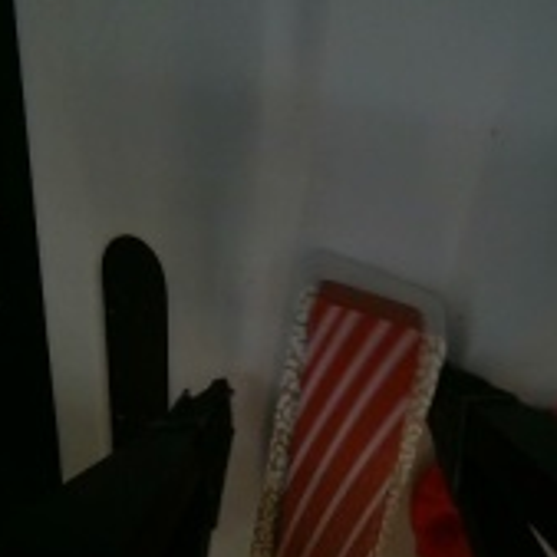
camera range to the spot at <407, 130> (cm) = 14.6
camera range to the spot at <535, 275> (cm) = 14.4
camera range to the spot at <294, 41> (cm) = 14.9
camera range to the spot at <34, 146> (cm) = 17.8
